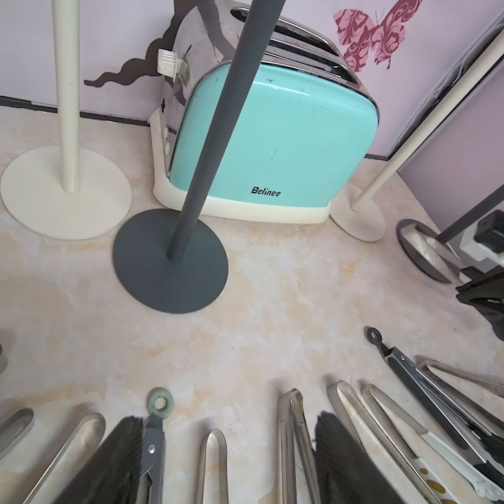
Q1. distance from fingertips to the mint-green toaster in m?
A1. 0.326 m.

